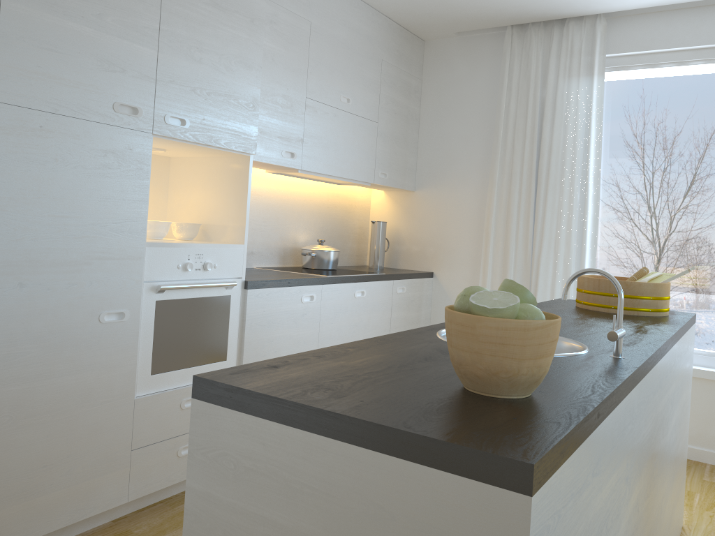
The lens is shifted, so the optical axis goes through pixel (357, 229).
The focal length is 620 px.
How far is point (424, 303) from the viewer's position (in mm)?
4507

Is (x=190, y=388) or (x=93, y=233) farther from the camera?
(x=190, y=388)

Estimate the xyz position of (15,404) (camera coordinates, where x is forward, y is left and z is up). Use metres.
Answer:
(2.03, 1.12, -0.58)

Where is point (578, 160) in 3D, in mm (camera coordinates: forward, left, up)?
(3991, -1427, 445)

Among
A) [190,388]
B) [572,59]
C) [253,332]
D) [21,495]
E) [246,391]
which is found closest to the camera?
[246,391]

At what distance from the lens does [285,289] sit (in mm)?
3165

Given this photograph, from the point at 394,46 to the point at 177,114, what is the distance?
2232mm

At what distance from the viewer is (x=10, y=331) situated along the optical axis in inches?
78.9

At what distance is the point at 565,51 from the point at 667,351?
2.70 meters

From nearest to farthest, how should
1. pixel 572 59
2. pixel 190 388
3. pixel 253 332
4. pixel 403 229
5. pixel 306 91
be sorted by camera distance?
pixel 190 388 → pixel 253 332 → pixel 306 91 → pixel 572 59 → pixel 403 229

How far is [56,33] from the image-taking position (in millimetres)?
2081

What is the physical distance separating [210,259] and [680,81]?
10.1ft

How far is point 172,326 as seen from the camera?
2.59 meters

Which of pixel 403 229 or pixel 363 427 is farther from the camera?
pixel 403 229

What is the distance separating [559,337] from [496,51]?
3.10 metres

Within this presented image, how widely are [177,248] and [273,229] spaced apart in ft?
4.56

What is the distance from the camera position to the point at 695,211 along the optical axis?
3772 mm

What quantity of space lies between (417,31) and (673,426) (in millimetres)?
3245

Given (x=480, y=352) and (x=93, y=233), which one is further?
(x=93, y=233)

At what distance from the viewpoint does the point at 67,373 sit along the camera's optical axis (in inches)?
85.7

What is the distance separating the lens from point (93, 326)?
2254 mm

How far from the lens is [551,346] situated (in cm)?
105

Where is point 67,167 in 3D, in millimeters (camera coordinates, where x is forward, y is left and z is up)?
(2137, 1003, 214)
